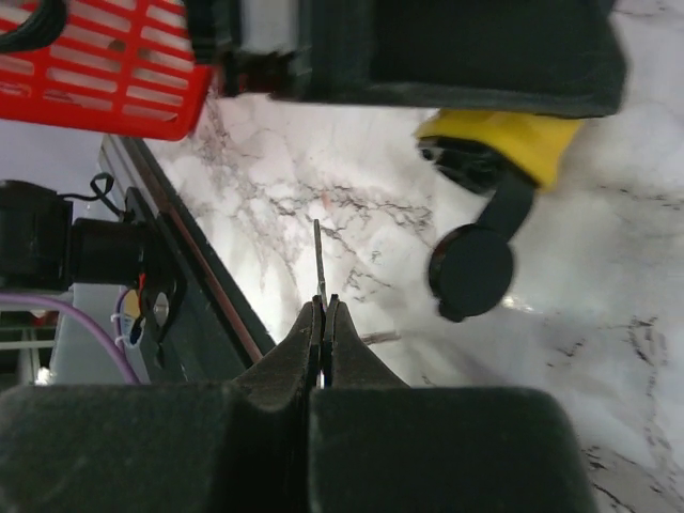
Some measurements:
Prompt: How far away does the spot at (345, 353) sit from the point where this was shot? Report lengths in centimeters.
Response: It's 9.8 centimetres away.

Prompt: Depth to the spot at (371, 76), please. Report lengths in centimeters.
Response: Roughly 6.5 centimetres from the viewpoint.

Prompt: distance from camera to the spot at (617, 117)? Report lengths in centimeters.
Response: About 12.7 centimetres from the camera.

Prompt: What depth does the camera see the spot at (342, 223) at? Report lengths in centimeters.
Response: About 21.5 centimetres.

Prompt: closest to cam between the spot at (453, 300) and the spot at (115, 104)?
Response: Should be the spot at (453, 300).

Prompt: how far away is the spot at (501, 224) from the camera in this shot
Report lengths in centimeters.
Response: Looks like 10.5 centimetres.

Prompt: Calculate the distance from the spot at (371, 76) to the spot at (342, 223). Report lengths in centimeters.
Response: roughly 15.1 centimetres

